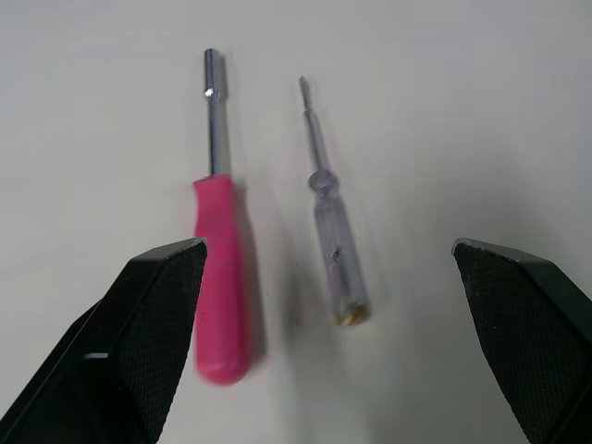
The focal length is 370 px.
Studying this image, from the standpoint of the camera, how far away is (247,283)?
0.526 feet

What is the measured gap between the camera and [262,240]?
167 millimetres

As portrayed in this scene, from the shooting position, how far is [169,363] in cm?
7.4

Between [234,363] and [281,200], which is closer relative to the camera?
[234,363]

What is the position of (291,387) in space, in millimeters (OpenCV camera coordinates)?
(-2, 65, 142)

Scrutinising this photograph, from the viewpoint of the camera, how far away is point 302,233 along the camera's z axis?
16.5cm

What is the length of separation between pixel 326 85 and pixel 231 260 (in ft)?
0.36

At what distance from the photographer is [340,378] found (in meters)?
0.14

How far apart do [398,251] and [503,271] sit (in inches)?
3.14

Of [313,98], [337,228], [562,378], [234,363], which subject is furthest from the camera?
[313,98]

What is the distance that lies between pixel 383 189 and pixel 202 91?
0.12 metres

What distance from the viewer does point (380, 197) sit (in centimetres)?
16.8

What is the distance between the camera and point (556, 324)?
61 mm

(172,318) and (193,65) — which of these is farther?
(193,65)

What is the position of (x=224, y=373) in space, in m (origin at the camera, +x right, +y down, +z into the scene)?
(-0.026, 0.056, 0.132)

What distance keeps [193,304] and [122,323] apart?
32mm

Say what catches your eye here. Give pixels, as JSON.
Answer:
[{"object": "pink screwdriver", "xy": [217, 277]}]

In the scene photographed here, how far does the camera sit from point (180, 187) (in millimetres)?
182
